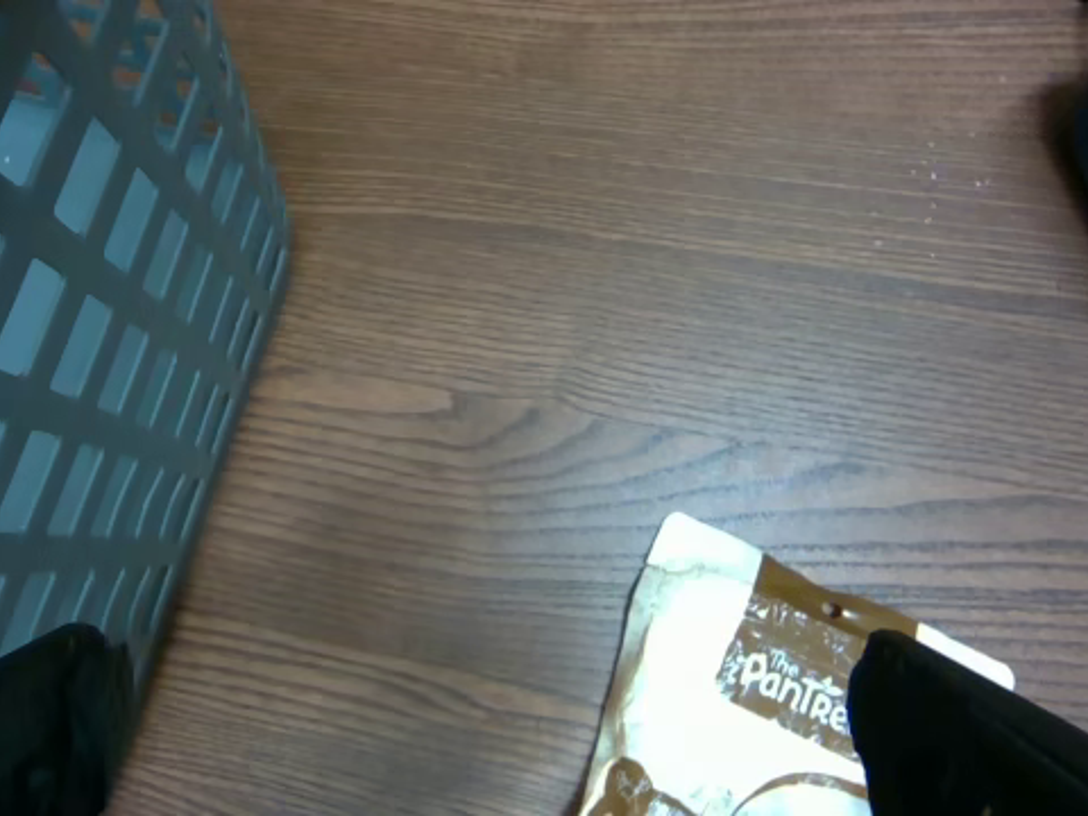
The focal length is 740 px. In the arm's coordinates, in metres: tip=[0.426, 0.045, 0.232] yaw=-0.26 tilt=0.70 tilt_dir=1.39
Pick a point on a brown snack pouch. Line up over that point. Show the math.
Brown snack pouch: at (726, 744)
Where the gripper would land: (499, 616)
Error right in the image ≈ 0.094 m
Error up in the image ≈ -0.050 m
Image right, in the arm's axes = (cos(yaw), sin(yaw)) = (cos(-0.26), sin(-0.26)) = (0.966, -0.257)
Image up, in the arm's axes = (-sin(yaw), cos(yaw)) = (0.257, 0.966)
Move = error right × image right + error up × image up = 0.094 × (0.966, -0.257) + (-0.050) × (0.257, 0.966) = (0.078, -0.072) m
Goal = tip + move = (0.426, 0.045) + (0.078, -0.072) = (0.504, -0.027) m
Distance to move = √(0.078² + (-0.072)²) = 0.106 m
Lined up to begin with (within 0.02 m)? 0.106 ≥ 0.02, so no
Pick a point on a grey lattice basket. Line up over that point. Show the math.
Grey lattice basket: at (17, 227)
Where the gripper would land: (499, 616)
Error right in the image ≈ -0.103 m
Error up in the image ≈ 0.088 m
Image right, in the arm's axes = (cos(yaw), sin(yaw)) = (cos(-0.26), sin(-0.26)) = (0.966, -0.257)
Image up, in the arm's axes = (-sin(yaw), cos(yaw)) = (0.257, 0.966)
Move = error right × image right + error up × image up = -0.103 × (0.966, -0.257) + 0.088 × (0.257, 0.966) = (-0.077, 0.111) m
Goal = tip + move = (0.426, 0.045) + (-0.077, 0.111) = (0.349, 0.156) m
Distance to move = √((-0.077)² + 0.111²) = 0.135 m
Lined up to begin with (within 0.02 m)? 0.135 ≥ 0.02, so no
